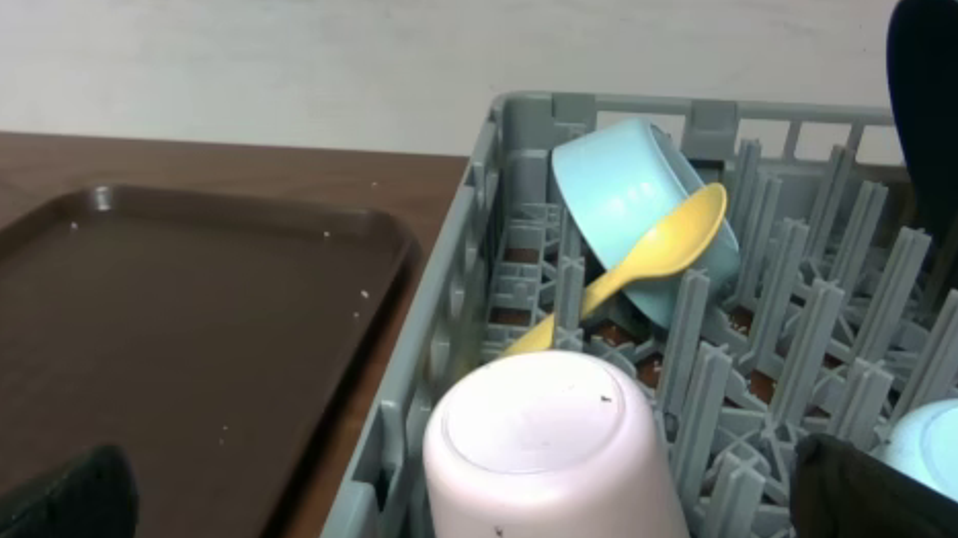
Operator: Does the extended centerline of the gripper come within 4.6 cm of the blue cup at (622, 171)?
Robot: No
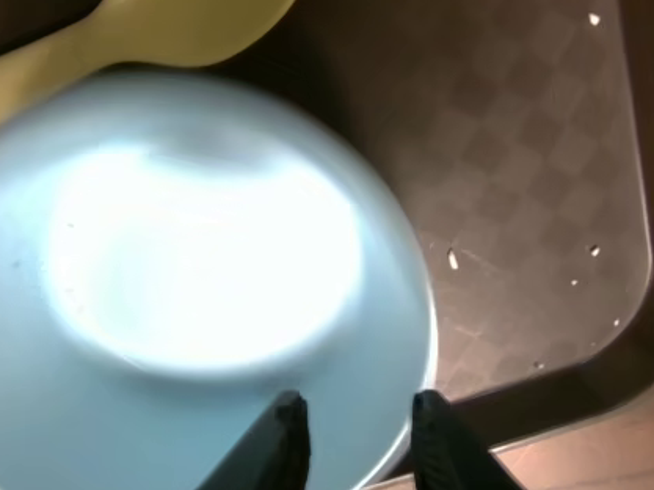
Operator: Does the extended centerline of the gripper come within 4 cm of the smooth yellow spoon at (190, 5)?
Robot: No
